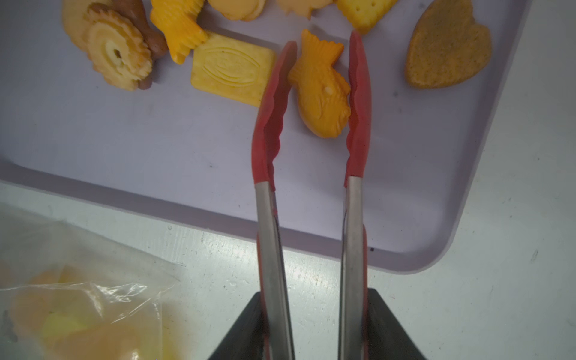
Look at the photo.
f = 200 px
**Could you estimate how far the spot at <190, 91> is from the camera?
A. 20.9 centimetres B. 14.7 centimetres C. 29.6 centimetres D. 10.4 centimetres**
B

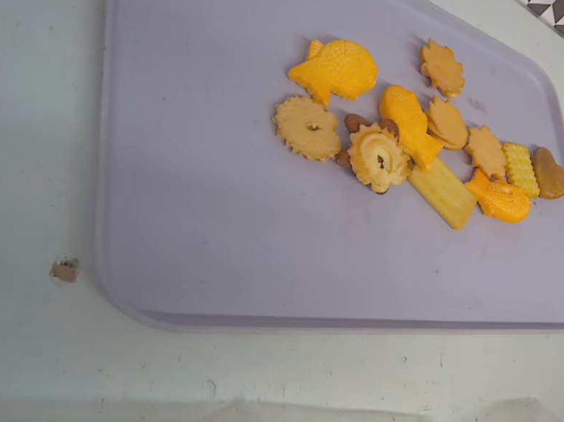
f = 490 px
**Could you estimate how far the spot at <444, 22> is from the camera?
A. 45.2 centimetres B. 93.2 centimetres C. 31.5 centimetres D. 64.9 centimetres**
A

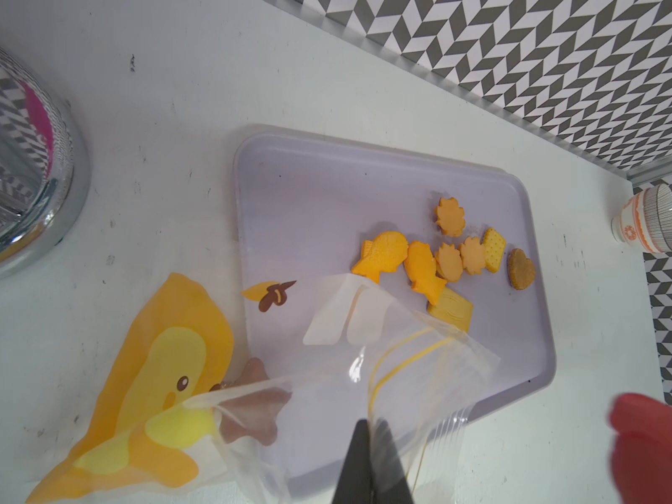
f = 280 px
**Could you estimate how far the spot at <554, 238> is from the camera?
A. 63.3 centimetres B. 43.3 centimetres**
B

